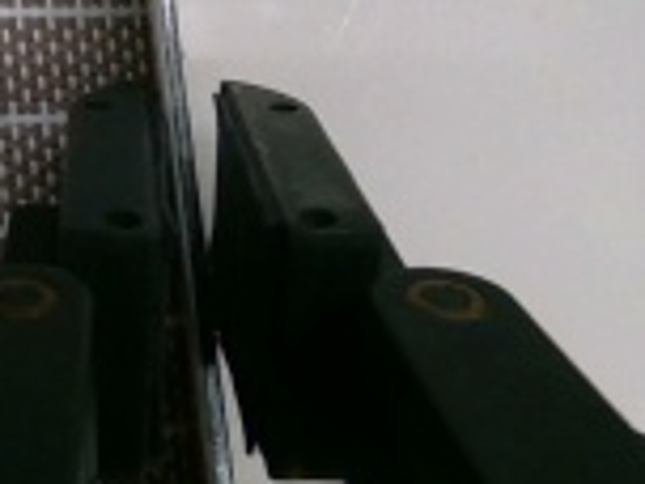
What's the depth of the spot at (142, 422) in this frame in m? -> Looks like 0.075 m.
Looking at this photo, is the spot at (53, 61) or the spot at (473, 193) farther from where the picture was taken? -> The more distant is the spot at (473, 193).
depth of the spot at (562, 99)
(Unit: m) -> 0.144 m, roughly.
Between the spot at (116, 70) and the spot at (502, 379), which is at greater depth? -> The spot at (116, 70), by depth.
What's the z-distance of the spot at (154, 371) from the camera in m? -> Close to 0.075 m.
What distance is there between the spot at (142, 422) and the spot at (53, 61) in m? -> I get 0.048 m.
